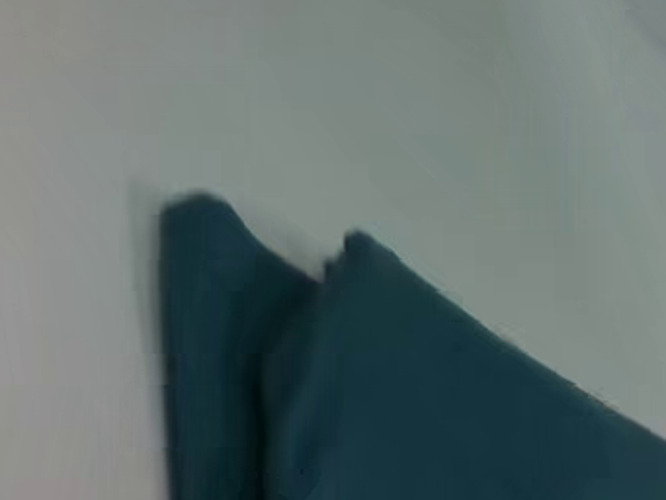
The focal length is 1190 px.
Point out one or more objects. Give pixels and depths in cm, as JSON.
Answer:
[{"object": "blue shirt", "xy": [389, 481], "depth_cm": 34.4}]

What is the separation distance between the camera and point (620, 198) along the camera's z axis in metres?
0.72

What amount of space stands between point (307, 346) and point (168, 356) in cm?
5.4

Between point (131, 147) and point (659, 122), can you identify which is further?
point (659, 122)

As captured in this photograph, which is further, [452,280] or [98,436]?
[452,280]

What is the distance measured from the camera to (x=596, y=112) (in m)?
0.81

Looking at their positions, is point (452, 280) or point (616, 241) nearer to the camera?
point (452, 280)

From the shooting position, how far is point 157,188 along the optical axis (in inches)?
13.94

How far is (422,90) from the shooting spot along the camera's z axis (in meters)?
0.58

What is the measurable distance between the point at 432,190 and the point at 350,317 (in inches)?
5.53

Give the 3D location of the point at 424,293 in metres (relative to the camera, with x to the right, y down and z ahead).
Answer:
(0.034, 0.016, 0.433)

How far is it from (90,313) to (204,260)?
0.171ft

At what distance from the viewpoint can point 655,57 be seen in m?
1.09

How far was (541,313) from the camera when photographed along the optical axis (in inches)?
20.24

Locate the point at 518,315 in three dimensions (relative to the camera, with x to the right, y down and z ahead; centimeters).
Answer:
(7.7, 2.7, 49.4)

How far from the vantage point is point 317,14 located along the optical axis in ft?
1.75

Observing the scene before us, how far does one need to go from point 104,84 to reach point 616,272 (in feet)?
1.13

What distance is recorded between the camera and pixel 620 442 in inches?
18.90
